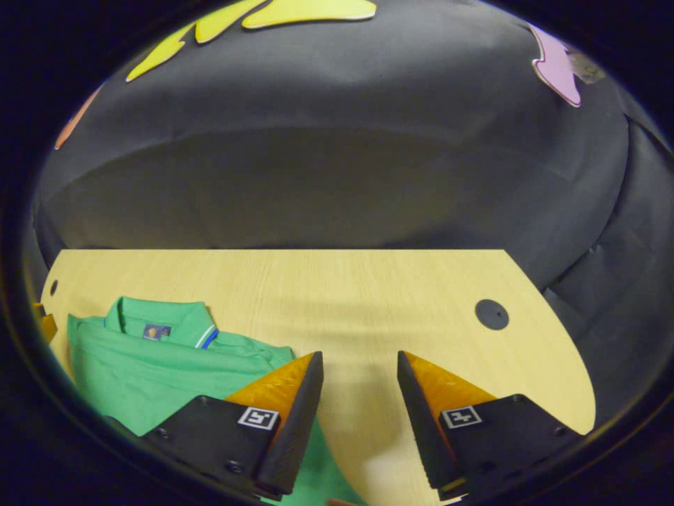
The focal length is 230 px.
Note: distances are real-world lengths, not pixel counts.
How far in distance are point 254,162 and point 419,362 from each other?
0.841 feet

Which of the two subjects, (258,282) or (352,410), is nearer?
(352,410)

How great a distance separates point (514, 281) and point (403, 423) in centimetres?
30.5

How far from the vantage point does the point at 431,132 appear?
0.664 feet

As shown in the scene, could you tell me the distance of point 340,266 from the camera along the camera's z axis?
29.7 cm

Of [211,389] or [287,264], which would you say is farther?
[287,264]

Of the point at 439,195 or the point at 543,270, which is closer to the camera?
the point at 439,195

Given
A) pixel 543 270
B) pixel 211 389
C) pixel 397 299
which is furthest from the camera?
pixel 543 270

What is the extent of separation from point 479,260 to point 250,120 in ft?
1.307

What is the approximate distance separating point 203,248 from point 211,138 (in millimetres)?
185

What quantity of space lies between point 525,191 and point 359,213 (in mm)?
276

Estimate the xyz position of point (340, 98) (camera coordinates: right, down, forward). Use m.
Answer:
(-0.002, -0.172, 0.174)

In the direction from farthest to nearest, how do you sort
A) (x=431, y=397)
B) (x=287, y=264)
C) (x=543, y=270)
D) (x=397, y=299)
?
1. (x=543, y=270)
2. (x=287, y=264)
3. (x=397, y=299)
4. (x=431, y=397)

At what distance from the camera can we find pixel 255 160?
0.217 meters

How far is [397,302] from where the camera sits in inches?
9.84

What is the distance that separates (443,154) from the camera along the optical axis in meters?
0.224

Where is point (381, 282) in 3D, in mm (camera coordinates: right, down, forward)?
(56, 41, 277)

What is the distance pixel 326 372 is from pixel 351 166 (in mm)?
236

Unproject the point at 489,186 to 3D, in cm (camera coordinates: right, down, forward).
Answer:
(21.2, -11.0, 25.4)

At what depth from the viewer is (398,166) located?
236 mm

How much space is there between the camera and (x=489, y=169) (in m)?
0.235

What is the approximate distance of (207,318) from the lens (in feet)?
0.652

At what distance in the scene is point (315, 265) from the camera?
0.971ft
